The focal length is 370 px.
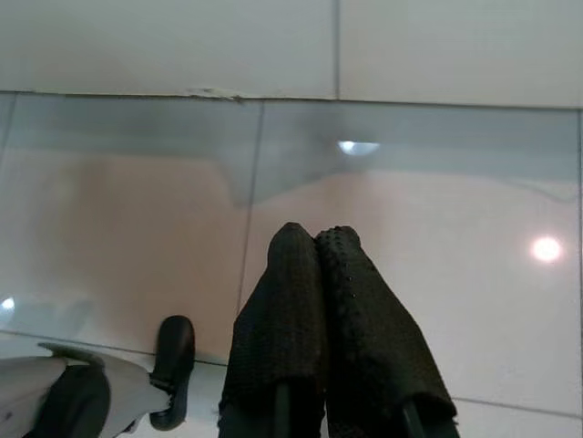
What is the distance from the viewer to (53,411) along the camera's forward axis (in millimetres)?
320

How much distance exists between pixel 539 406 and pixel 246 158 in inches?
25.97

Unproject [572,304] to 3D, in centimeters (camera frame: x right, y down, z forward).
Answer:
(47.3, 15.1, 61.5)

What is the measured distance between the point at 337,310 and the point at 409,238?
2.087ft

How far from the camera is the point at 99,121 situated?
848 millimetres

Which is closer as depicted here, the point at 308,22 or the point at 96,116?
the point at 308,22

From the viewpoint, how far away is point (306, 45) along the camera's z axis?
520mm

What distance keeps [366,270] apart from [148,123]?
0.842 metres

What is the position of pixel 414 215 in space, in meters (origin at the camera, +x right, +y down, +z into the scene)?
(0.225, 0.002, 0.672)

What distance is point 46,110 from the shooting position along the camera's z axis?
859mm

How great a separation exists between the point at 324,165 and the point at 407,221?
0.185 meters

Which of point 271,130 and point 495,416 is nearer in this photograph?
point 495,416

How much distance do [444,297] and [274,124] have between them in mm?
451

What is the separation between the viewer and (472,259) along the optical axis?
0.650 metres

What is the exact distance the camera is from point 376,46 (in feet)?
1.654

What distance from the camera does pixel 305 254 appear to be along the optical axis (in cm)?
7.6

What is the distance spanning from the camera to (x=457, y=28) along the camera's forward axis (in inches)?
17.70

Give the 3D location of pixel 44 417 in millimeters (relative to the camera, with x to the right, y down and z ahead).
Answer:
(-218, 178, 319)

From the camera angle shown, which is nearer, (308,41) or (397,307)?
(397,307)

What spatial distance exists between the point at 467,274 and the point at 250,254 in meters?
0.393

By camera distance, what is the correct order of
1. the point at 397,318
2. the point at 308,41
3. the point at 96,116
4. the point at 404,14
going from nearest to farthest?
the point at 397,318, the point at 404,14, the point at 308,41, the point at 96,116

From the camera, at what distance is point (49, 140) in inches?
33.55

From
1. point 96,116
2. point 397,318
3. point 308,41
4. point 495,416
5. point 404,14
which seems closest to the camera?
point 397,318
